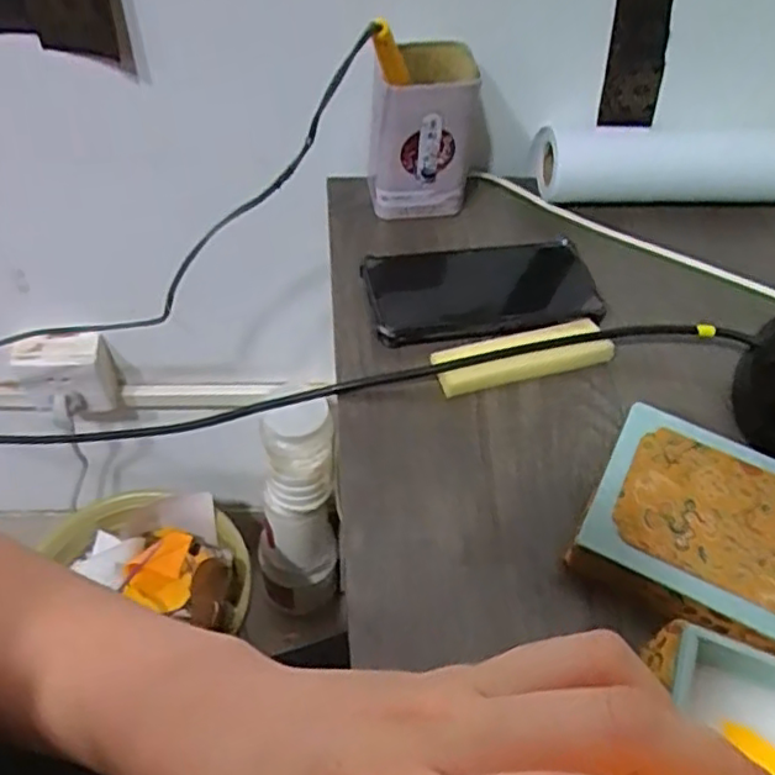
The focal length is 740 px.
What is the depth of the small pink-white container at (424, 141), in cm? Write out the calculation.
Endpoints: (427, 41), (416, 218)
Real size ≈ 13.4 cm
Size in the image = √((427 − 416)² + (218 − 41)²) = 177 px
Depth = focal length × real size ÷ size in the image = 740 × 13.4 ÷ 177 = 56.0 cm
